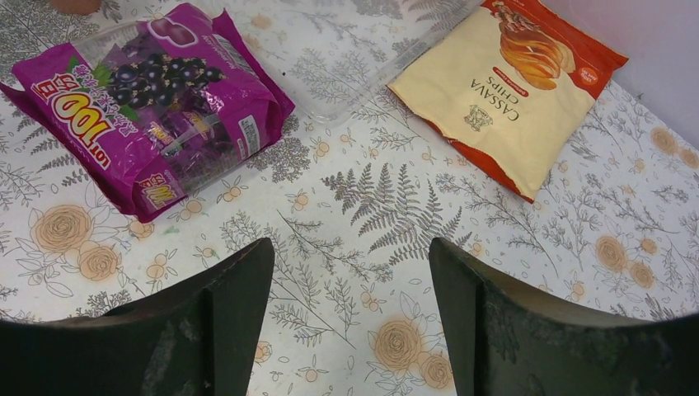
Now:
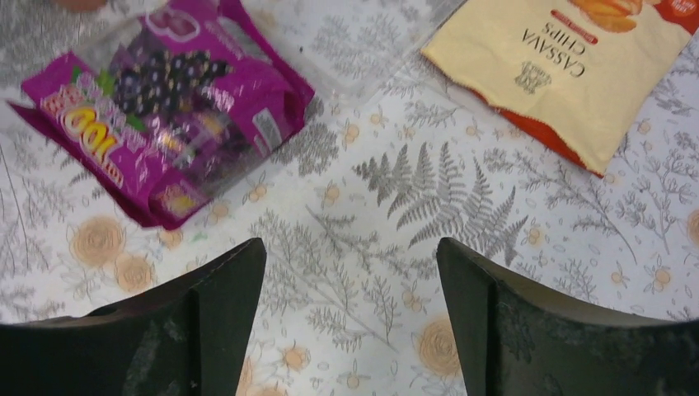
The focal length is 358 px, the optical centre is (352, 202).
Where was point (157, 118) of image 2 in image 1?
[150, 111]
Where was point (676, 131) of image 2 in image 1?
[586, 172]
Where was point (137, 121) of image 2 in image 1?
[130, 111]
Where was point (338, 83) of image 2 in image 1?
[313, 105]
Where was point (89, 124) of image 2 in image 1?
[81, 109]
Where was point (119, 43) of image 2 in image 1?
[114, 43]
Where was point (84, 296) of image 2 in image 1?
[41, 282]
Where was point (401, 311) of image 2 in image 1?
[359, 310]
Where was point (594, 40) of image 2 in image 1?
[526, 94]
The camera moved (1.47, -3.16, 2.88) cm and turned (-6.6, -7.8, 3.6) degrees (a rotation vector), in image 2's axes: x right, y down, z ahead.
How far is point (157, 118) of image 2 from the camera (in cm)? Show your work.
In image 1: (150, 111)
Lens distortion: small
With the camera's turn undone = (150, 111) rotated by (6.6, 7.8, -3.6) degrees = (198, 84)
Shift in x = 198 - 157 = 41 px
Pixels from centre = 198 - 352 = -154 px
Depth = (focal length * move right - pixels from centre * move ahead) / shift = (358 * 1.47 - (-154) * 2.88) / 41 = (526.26 - (-443.52)) / 41 = 969.78 / 41 = 23.7 cm
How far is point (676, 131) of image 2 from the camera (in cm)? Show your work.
In image 1: (586, 172)
Lens distortion: small
With the camera's turn undone = (586, 172) rotated by (6.6, 7.8, -3.6) degrees = (665, 106)
Shift in y = 106 - 131 = -25 px
Pixels from centre = 106 - 202 = -96 px
Depth = (focal length * move down - pixels from centre * move ahead) / shift = (358 * (-3.16) - (-96) * 2.88) / (-25) = (-1131.28 - (-276.48)) / (-25) = -854.8 / (-25) = 34.2 cm
